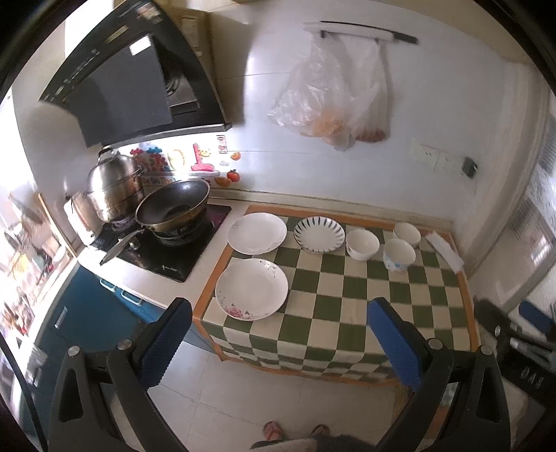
Of the point at x=114, y=181 and the point at x=153, y=346, the more remote from the camera is the point at x=114, y=181.
The point at x=277, y=322 is at a depth of 529 mm.
Along the camera's viewing axis, the point at x=272, y=121 is 567 mm out.
The camera is separated from the point at x=202, y=226 by 804 mm.
The distance from the point at x=202, y=226 to the point at x=425, y=354 is 831 mm.
The estimated depth of the point at x=451, y=293 from the camera is 527 mm.
The direct distance between the point at x=114, y=181 and the point at x=153, y=346 works out to 916 mm.
The point at x=425, y=354 has a depth from the camera of 60 mm.
